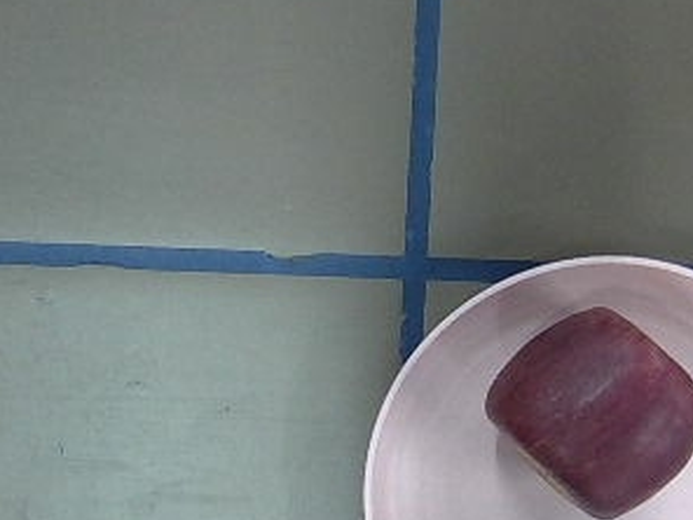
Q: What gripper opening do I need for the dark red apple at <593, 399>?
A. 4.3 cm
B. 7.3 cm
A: B
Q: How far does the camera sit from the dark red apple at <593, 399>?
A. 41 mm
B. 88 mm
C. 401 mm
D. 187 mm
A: C
